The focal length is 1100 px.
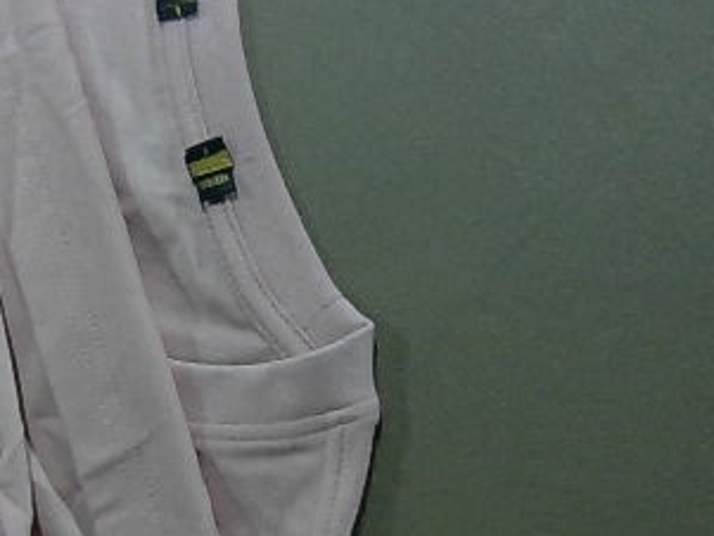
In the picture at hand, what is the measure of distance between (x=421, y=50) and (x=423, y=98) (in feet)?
0.043

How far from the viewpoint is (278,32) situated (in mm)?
311

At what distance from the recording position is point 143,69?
31.6 centimetres

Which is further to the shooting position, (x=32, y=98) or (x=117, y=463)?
(x=32, y=98)

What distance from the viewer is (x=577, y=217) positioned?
28.2cm

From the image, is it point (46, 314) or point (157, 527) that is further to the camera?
point (46, 314)

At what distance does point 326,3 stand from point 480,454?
0.130 meters

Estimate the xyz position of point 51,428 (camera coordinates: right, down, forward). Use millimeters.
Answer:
(-86, 45, 301)

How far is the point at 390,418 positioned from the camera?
0.923ft

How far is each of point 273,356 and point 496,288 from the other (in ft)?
0.199

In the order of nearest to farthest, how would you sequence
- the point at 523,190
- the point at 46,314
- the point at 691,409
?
the point at 691,409
the point at 523,190
the point at 46,314

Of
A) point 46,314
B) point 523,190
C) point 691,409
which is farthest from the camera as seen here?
point 46,314

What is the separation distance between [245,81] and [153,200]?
4.2 cm

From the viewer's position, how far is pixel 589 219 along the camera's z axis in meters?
0.281

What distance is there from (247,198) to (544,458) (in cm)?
10.5

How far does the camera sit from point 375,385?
283mm

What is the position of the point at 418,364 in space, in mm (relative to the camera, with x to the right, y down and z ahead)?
(16, 25, 283)

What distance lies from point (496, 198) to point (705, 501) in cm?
9.0

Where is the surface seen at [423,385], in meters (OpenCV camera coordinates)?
(0.017, 0.030, 0.281)

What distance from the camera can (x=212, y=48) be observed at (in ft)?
1.028

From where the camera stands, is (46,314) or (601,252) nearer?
(601,252)

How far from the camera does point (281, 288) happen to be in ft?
0.965

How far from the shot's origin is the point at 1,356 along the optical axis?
1.008 feet
